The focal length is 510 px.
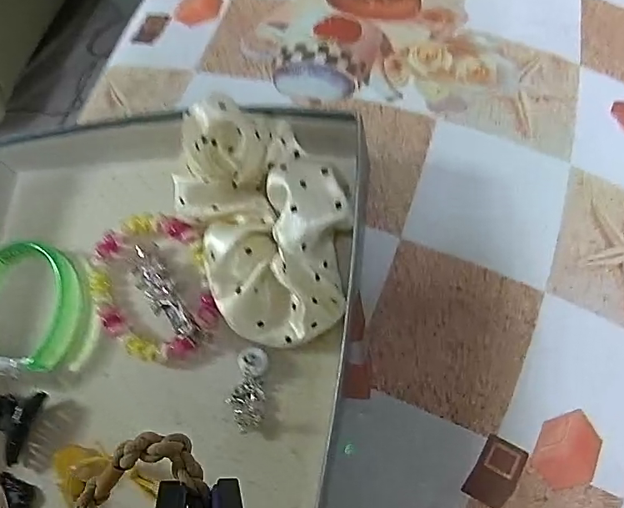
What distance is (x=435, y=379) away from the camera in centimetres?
19.9

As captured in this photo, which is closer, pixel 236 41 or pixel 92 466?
pixel 92 466

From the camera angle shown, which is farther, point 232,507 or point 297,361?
point 297,361

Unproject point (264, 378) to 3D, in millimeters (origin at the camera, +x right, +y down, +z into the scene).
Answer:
(-19, 51, 207)

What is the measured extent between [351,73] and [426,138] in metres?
0.052

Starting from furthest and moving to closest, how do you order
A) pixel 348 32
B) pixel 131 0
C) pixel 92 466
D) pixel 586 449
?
1. pixel 131 0
2. pixel 348 32
3. pixel 92 466
4. pixel 586 449

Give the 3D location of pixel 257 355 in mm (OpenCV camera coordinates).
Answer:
(-22, 41, 206)

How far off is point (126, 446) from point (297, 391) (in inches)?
3.80

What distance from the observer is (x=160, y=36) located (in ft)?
0.946

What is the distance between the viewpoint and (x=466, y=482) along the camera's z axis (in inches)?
7.23

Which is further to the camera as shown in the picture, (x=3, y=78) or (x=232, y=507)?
(x=3, y=78)

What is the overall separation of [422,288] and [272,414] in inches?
3.22

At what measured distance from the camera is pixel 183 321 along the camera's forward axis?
213mm

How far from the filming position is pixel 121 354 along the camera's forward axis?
22.1 cm

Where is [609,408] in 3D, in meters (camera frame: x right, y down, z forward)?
(0.127, 0.054, 0.182)

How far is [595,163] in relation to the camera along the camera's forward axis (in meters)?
0.216

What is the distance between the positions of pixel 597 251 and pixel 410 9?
15.6cm

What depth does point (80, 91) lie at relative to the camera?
106.2 centimetres

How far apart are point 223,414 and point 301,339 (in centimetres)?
4.6

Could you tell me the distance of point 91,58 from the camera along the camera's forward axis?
1088mm

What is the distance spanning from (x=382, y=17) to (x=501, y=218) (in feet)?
0.419

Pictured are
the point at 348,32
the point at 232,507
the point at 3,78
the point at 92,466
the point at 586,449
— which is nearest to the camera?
the point at 232,507

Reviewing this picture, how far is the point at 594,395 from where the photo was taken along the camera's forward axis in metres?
0.185
